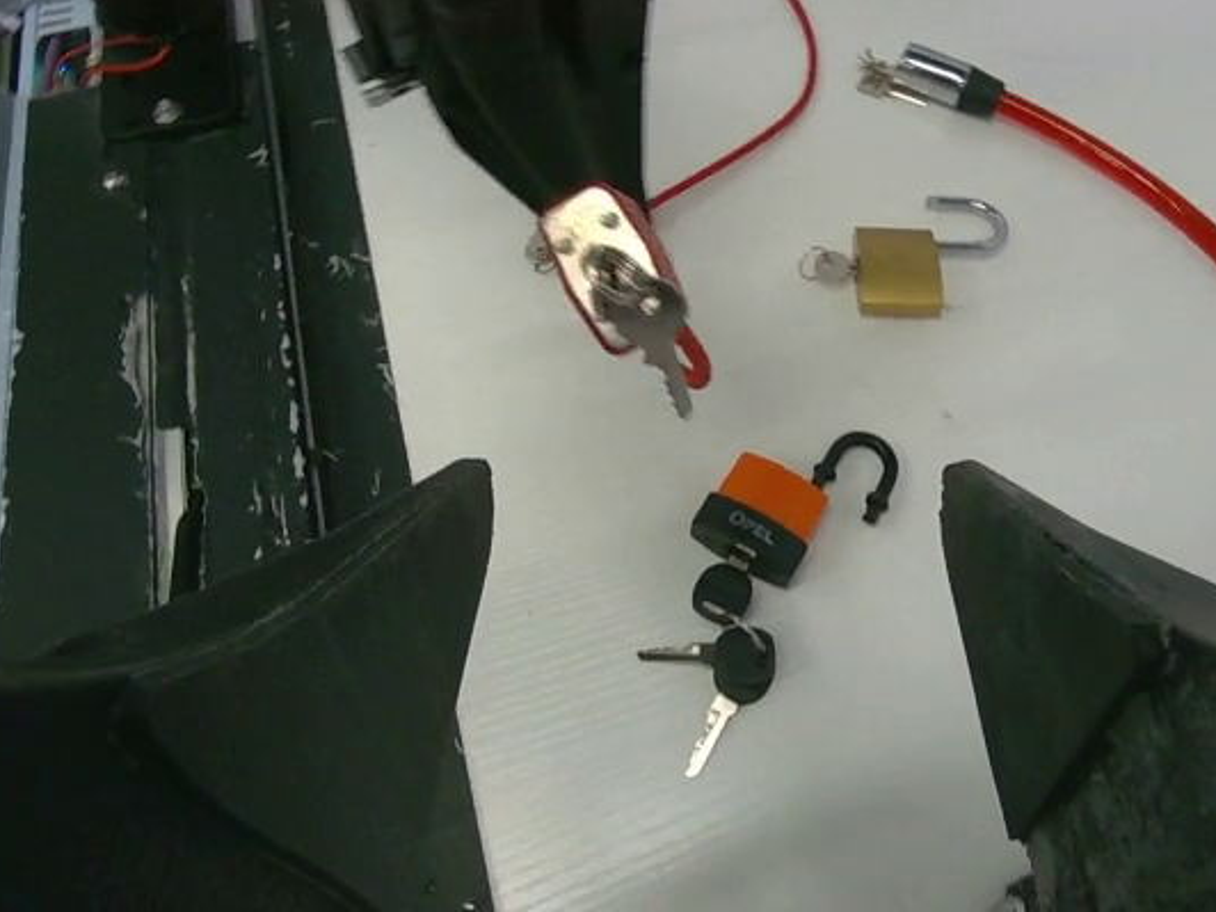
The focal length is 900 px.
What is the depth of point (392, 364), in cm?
41.7
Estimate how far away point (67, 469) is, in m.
0.379
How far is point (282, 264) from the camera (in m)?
0.446
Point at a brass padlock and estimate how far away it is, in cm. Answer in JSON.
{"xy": [897, 270], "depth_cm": 43.7}
